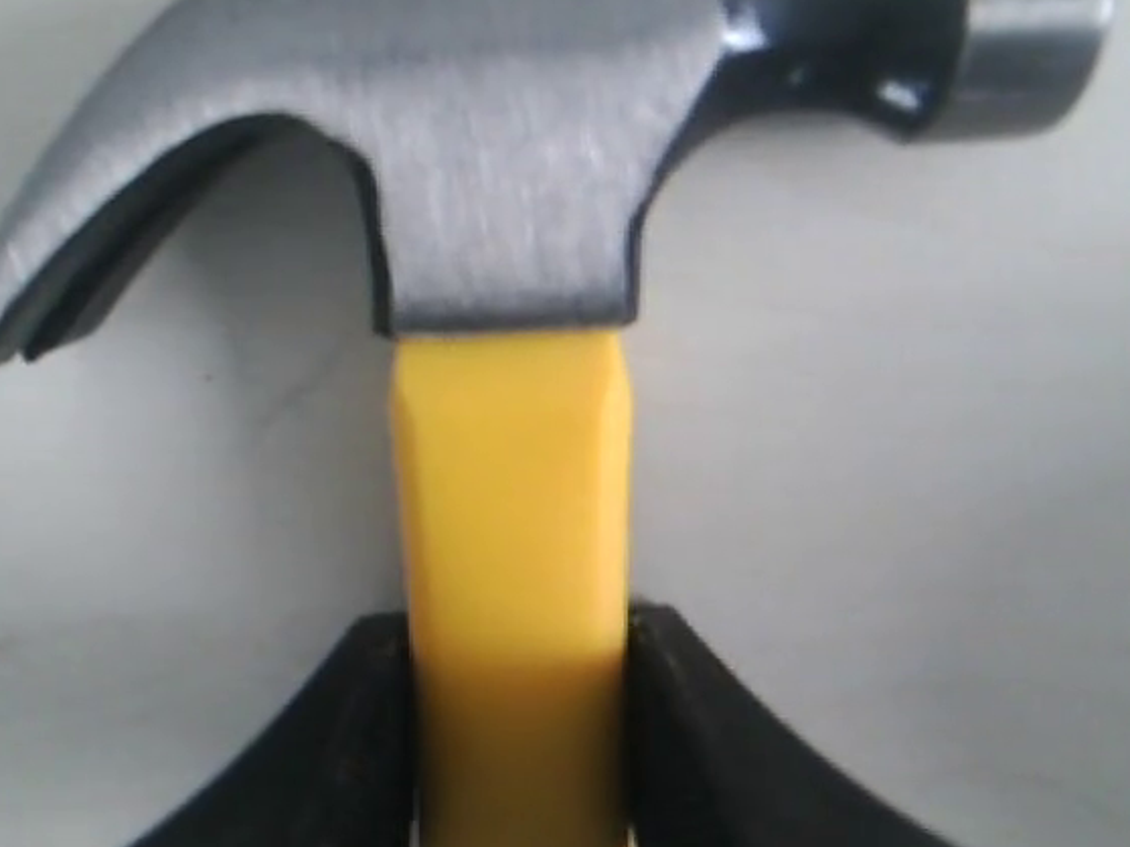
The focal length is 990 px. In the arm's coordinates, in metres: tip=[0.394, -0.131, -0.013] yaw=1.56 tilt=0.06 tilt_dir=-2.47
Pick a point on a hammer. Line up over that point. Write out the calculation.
Hammer: at (511, 118)
Spot straight below the gripper: (519, 684)
Error right in the image ≈ -0.001 m
Error up in the image ≈ 0.065 m
Image right, in the arm's axes = (cos(yaw), sin(yaw)) = (cos(1.56), sin(1.56)) = (0.011, 1.000)
Image up, in the arm's axes = (-sin(yaw), cos(yaw)) = (-1.000, 0.011)
Move = error right * image right + error up * image up = -0.001 * (0.011, 1.000) + 0.065 * (-1.000, 0.011) = (-0.065, 0.000) m
Goal = tip + move = (0.394, -0.131) + (-0.065, 0.000) = (0.329, -0.131) m
Distance to move = sqrt((-0.065)^2 + 0.000^2) = 0.065 m
Lined up before the move (within 0.02 m)? 0.065 >= 0.02, so no
